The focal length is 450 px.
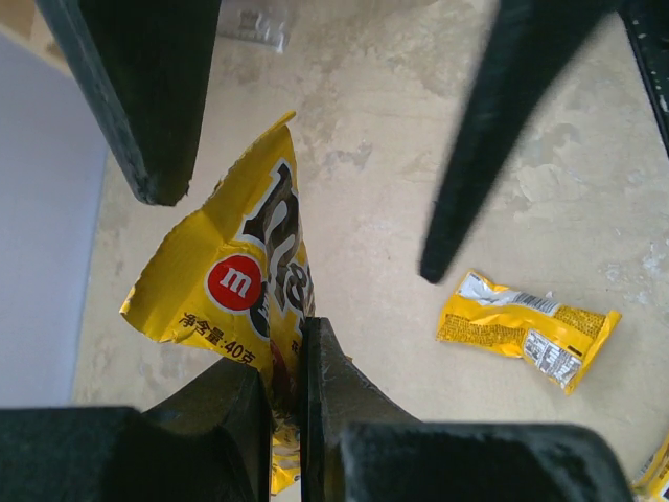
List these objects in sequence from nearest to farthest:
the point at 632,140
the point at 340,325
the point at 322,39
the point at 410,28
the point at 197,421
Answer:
the point at 197,421
the point at 632,140
the point at 340,325
the point at 410,28
the point at 322,39

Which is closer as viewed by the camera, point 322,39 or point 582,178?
point 582,178

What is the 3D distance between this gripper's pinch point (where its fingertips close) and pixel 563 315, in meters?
0.24

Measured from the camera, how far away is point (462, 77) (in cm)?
44.4

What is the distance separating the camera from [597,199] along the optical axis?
354 millimetres

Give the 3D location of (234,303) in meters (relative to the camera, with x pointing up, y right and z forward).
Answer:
(-0.011, -0.022, 0.096)

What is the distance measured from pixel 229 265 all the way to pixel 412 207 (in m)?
0.35

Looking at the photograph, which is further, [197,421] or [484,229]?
[484,229]

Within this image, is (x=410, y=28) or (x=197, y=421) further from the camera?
(x=410, y=28)

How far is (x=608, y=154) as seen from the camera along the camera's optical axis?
360 millimetres

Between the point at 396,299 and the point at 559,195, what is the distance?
160mm

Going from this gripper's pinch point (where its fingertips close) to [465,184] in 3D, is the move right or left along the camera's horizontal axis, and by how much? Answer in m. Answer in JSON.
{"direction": "right", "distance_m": 0.032}

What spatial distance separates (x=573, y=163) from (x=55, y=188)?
0.69 meters

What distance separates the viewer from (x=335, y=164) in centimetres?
48.9

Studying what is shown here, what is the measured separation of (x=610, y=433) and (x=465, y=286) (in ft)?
0.46

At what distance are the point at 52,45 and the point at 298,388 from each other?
0.54 metres

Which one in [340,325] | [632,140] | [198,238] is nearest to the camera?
[198,238]

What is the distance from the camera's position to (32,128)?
659mm

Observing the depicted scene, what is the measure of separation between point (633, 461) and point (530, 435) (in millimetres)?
344

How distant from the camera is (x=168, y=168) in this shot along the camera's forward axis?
92 mm

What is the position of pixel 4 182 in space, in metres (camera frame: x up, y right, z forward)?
(0.096, -0.465, 0.609)

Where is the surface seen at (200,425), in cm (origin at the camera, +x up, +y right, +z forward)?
(-2.7, -2.1, 6.8)

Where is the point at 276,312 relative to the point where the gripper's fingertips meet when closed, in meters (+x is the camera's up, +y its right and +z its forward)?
(0.011, -0.001, -0.035)

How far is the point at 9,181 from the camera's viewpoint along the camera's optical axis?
61.5cm

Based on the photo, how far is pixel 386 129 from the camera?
47.0 centimetres

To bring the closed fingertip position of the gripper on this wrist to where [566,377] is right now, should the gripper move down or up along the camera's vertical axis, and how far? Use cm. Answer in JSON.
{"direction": "down", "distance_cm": 5.8}

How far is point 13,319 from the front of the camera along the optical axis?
0.58 metres
